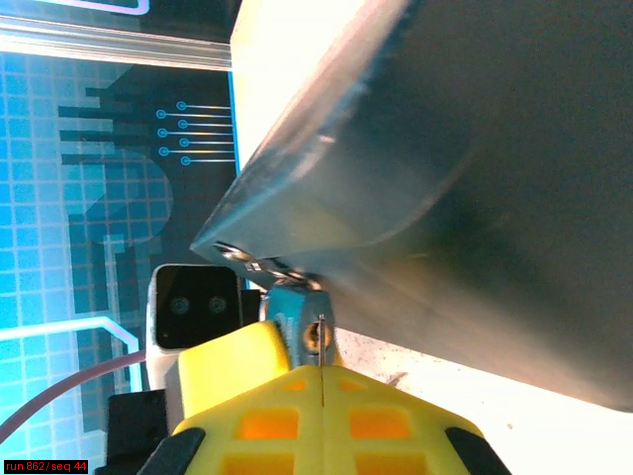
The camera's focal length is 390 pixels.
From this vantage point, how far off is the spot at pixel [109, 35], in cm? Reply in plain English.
The z-distance from the camera to the spot at pixel [109, 35] is 68.8 cm.

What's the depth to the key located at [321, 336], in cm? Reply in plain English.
The camera sees the key located at [321, 336] at a depth of 10.3 cm.

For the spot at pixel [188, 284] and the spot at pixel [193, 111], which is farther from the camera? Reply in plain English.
For the spot at pixel [188, 284] versus the spot at pixel [193, 111], the deeper object is the spot at pixel [193, 111].

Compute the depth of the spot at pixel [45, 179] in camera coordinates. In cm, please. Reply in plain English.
Seen from the camera, the spot at pixel [45, 179] lies at a depth of 66.4 cm.

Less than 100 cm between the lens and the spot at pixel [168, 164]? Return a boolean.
True

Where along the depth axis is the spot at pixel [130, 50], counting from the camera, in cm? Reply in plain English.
Looking through the camera, the spot at pixel [130, 50] is about 70.9 cm away.

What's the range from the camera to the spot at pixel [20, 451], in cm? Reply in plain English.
Measured from the camera, the spot at pixel [20, 451] is 62.3 cm away.

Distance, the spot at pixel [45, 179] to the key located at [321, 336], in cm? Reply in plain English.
A string stretched from the spot at pixel [45, 179] to the key located at [321, 336] would measure 74.5 cm.

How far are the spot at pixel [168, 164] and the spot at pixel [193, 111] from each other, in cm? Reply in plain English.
The segment joining the spot at pixel [168, 164] and the spot at pixel [193, 111] has a length of 12.0 cm.

